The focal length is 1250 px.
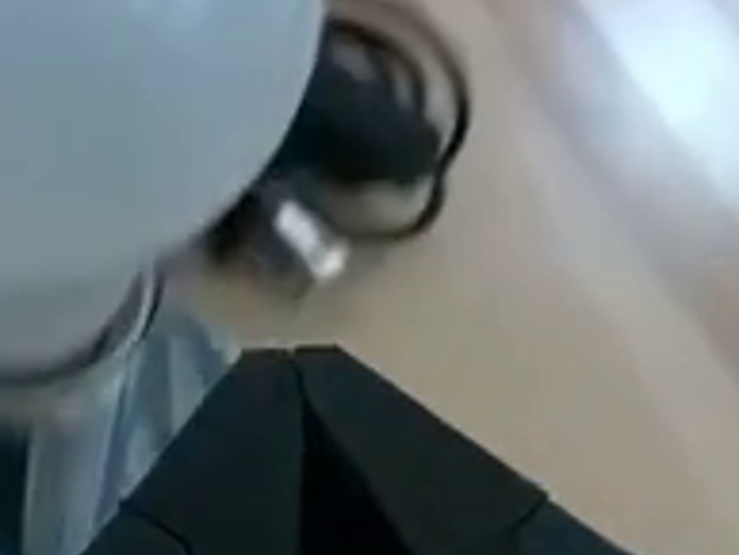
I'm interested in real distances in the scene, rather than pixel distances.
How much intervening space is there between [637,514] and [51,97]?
18.0 centimetres

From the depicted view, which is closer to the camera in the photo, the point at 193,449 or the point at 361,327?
the point at 193,449

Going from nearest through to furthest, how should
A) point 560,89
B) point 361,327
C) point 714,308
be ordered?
point 361,327, point 714,308, point 560,89

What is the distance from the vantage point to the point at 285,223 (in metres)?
0.259

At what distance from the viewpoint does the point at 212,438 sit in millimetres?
86

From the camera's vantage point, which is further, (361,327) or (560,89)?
(560,89)

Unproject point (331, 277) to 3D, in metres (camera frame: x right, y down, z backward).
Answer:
(-0.009, 0.000, -0.263)

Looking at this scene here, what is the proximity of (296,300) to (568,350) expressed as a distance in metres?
0.057

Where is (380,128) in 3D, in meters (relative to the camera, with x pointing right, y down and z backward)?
(0.002, -0.031, -0.264)

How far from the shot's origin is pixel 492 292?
0.890ft

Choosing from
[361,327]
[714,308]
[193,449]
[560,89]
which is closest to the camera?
[193,449]

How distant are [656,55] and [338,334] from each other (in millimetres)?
129

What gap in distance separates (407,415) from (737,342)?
0.662ft

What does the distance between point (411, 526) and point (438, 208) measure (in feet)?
0.679

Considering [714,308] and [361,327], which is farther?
[714,308]

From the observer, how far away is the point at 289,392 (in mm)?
96

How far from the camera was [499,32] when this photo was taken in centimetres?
32.1

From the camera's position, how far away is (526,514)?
0.077 metres

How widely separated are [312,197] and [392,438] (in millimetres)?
181

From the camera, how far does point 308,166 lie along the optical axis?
0.264 m

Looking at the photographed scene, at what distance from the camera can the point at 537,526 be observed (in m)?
0.076

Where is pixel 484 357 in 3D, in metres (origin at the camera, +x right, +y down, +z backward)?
(0.022, 0.016, -0.261)

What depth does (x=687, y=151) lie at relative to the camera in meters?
0.313
